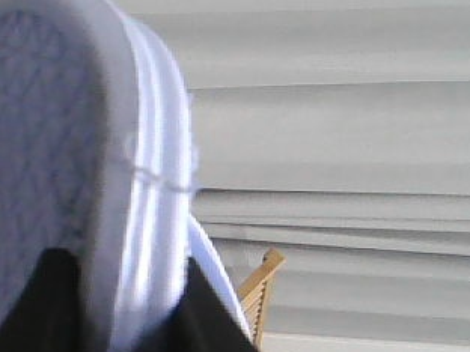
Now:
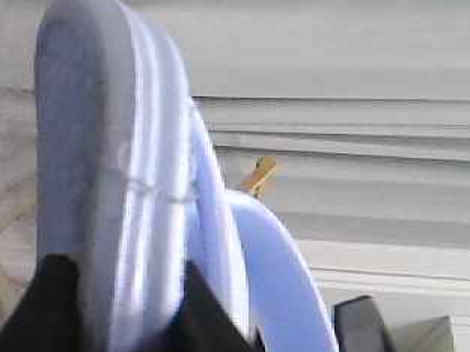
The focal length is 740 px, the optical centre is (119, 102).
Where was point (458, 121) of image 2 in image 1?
[464, 215]
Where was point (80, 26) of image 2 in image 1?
moved
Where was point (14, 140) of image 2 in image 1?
hidden
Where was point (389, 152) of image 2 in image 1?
[397, 246]
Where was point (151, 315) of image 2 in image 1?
moved
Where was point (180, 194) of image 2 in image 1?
moved
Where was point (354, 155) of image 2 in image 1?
[362, 248]
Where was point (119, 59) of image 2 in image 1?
moved
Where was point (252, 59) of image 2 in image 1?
[256, 151]
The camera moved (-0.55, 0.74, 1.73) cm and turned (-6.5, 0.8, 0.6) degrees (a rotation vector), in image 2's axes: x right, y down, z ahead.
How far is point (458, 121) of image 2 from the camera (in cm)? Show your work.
In image 1: (464, 215)
Lens distortion: small
Without the rotation = (464, 215) rotated by (6.5, -0.8, -0.6) degrees = (449, 126)
Shift in x = 449 - 458 = -9 px, too small to triangulate
Estimated depth ≈ 101.5 cm
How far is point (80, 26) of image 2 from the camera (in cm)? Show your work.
In image 1: it moved, so can't triangulate
Estimated depth ≈ 12.6 cm
